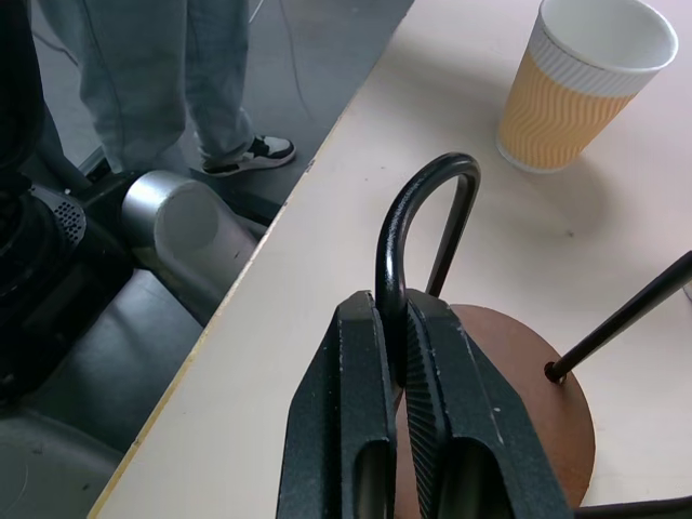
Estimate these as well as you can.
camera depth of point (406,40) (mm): 348
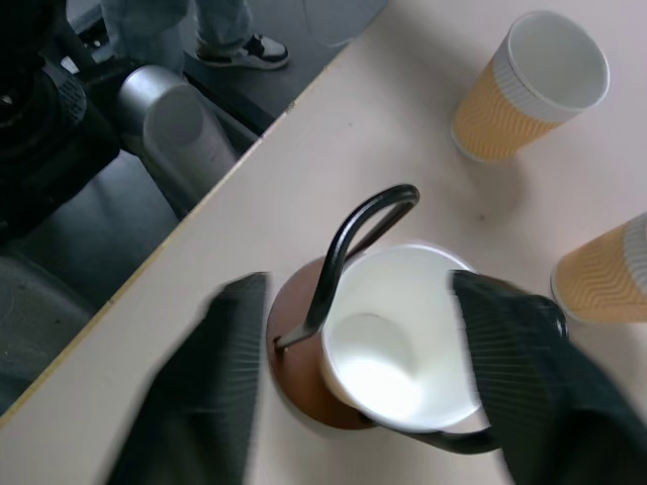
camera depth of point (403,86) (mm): 320
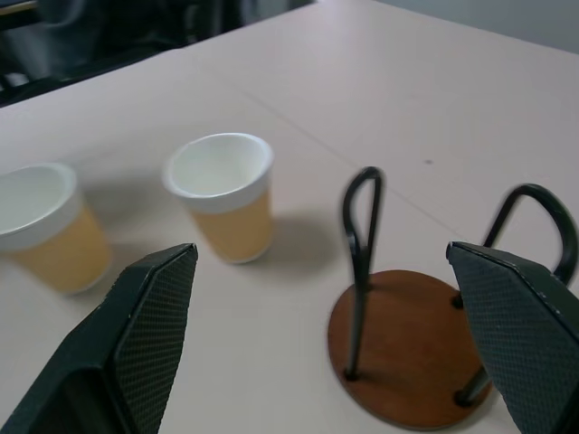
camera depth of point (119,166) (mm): 401
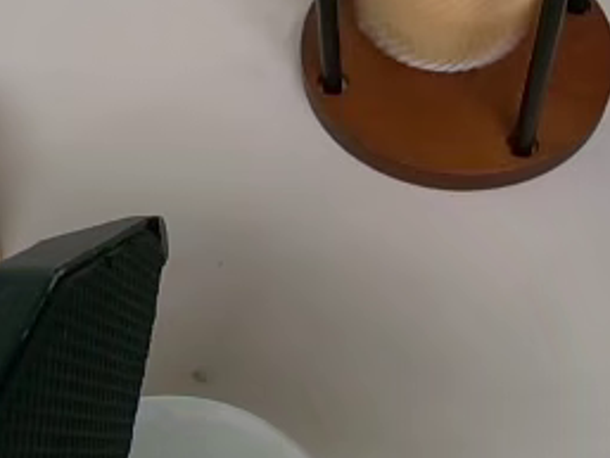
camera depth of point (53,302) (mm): 77
